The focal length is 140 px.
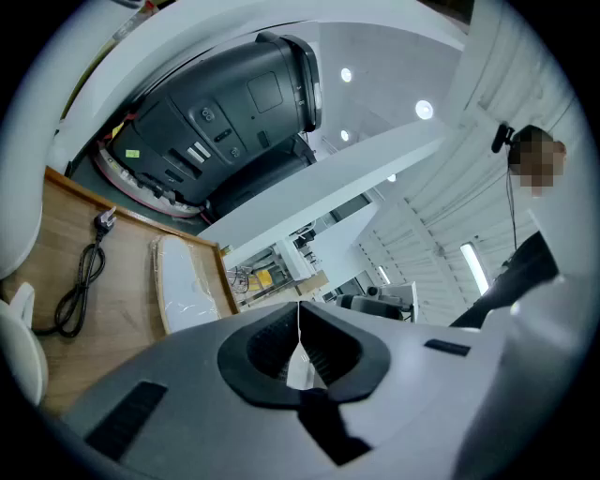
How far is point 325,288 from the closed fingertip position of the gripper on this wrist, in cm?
465.4

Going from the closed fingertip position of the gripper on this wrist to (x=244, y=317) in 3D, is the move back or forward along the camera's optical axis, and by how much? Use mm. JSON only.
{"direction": "back", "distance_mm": 30}

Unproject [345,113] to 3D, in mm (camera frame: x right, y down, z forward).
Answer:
(1358, -3564, 3224)

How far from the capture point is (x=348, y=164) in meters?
0.742

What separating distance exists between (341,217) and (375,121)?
3.141 metres

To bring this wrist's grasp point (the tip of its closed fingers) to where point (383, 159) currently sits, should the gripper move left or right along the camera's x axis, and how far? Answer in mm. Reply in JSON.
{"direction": "right", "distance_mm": 509}

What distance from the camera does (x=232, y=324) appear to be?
0.070m

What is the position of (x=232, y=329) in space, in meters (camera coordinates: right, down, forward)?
(-0.037, 0.051, 0.066)

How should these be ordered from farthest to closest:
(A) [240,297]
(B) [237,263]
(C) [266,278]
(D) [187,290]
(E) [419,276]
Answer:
(E) [419,276], (C) [266,278], (A) [240,297], (B) [237,263], (D) [187,290]

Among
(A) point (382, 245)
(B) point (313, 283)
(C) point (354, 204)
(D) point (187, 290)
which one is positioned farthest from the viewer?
(C) point (354, 204)

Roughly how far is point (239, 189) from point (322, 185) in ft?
1.956

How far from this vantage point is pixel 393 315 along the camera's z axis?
0.155 m

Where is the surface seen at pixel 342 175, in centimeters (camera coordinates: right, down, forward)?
(24.2, -33.5, 72.5)

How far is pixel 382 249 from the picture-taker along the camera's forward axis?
365.6 centimetres

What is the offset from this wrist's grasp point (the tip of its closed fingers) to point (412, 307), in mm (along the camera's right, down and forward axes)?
(167, 57, 60)

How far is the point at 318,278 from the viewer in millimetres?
4035

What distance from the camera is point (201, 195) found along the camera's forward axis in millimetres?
699

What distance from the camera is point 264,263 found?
1.564 meters

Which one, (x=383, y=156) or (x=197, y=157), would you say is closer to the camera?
(x=197, y=157)

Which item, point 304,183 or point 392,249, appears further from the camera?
point 392,249

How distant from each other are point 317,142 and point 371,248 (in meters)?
3.988

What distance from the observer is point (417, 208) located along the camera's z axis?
2050mm

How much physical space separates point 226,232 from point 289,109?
2.343ft

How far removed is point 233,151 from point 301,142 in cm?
56.9

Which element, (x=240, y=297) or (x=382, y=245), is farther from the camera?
(x=382, y=245)

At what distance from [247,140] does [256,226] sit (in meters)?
0.433

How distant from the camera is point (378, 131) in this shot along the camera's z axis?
9.181 ft
